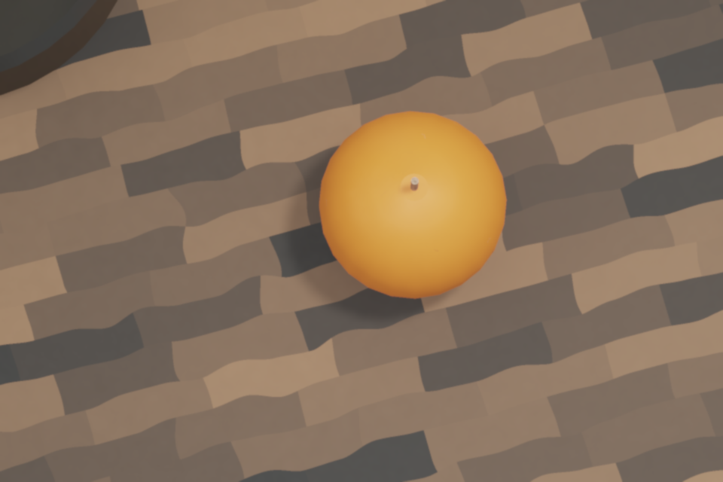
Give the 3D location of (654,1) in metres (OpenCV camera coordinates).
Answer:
(0.103, -0.084, 0.865)

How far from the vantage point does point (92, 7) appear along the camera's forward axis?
834 millimetres

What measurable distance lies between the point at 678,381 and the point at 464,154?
0.113 meters

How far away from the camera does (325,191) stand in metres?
0.812

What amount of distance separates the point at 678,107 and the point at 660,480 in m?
0.130

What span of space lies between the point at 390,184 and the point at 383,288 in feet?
0.124

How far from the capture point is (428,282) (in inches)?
31.73

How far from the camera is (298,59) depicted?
0.861 metres

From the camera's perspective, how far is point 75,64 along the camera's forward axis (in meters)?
0.861

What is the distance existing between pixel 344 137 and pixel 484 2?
69 mm

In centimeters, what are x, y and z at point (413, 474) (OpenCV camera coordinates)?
(1.8, 7.9, 83.5)

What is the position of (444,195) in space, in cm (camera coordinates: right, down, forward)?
(2.7, -1.5, 79.5)

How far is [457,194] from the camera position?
2.612 feet

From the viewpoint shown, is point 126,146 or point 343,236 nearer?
point 343,236

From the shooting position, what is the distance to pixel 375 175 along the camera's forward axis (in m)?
0.797

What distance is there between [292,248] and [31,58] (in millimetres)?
110

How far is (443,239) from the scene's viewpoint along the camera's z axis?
79.6 cm

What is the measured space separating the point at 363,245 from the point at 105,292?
0.102 meters

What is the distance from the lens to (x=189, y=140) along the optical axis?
856 mm
